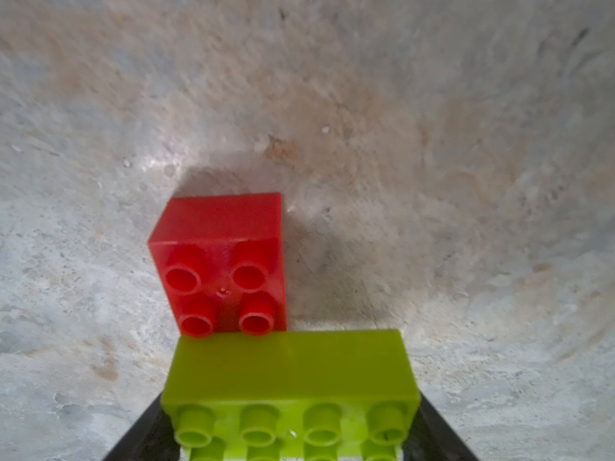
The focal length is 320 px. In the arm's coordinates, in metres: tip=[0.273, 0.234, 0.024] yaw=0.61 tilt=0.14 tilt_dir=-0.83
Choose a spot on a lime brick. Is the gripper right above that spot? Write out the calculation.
Lime brick: pixel (289, 375)
Where the gripper would land: (286, 400)
Error right in the image ~ 0.000 m
Error up in the image ~ 0.022 m
Image right, in the arm's axes = (cos(yaw), sin(yaw)) = (cos(0.61), sin(0.61)) = (0.820, 0.573)
Image up, in the arm's axes = (-sin(yaw), cos(yaw)) = (-0.573, 0.820)
Move = error right * image right + error up * image up = 0.000 * (0.820, 0.573) + 0.022 * (-0.573, 0.820) = (-0.013, 0.018) m
New position = tip + move = (0.273, 0.234) + (-0.013, 0.018) = (0.260, 0.252) m
Length of the move = sqrt((-0.013)**2 + 0.018**2) = 0.022 m
Lined up (within 0.02 m)? 0.022 >= 0.02, so no
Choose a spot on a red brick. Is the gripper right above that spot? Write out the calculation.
Red brick: pixel (223, 263)
Where the gripper would land: (286, 400)
Error right in the image ~ -0.014 m
Error up in the image ~ 0.046 m
Image right, in the arm's axes = (cos(yaw), sin(yaw)) = (cos(0.61), sin(0.61)) = (0.820, 0.573)
Image up, in the arm's axes = (-sin(yaw), cos(yaw)) = (-0.573, 0.820)
Move = error right * image right + error up * image up = -0.014 * (0.820, 0.573) + 0.046 * (-0.573, 0.820) = (-0.038, 0.030) m
New position = tip + move = (0.273, 0.234) + (-0.038, 0.030) = (0.235, 0.264) m
Length of the move = sqrt((-0.038)**2 + 0.030**2) = 0.048 m
Lined up (within 0.02 m)? 0.048 >= 0.02, so no
